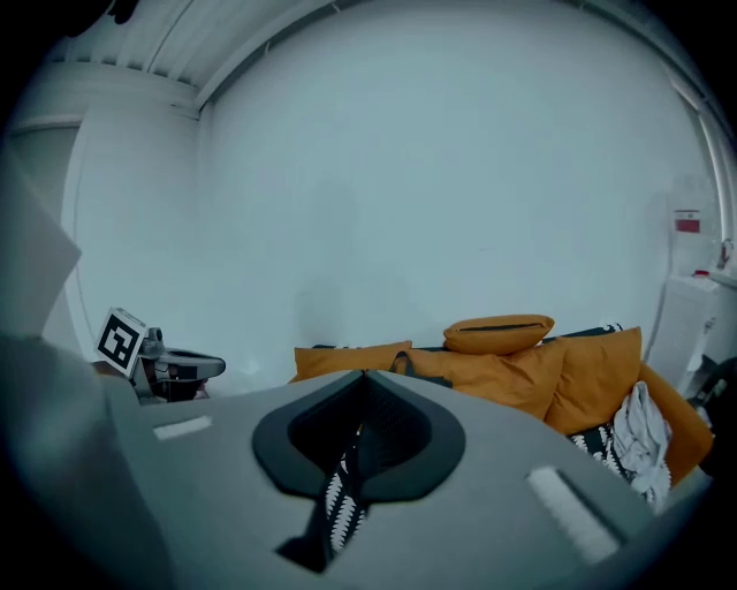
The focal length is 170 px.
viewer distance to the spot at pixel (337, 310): 810mm
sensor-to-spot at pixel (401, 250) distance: 657mm
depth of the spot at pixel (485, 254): 557mm
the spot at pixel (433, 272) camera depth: 636mm
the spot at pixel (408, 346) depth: 608mm
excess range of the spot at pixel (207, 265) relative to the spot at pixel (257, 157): 354mm
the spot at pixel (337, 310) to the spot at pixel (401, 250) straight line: 398mm
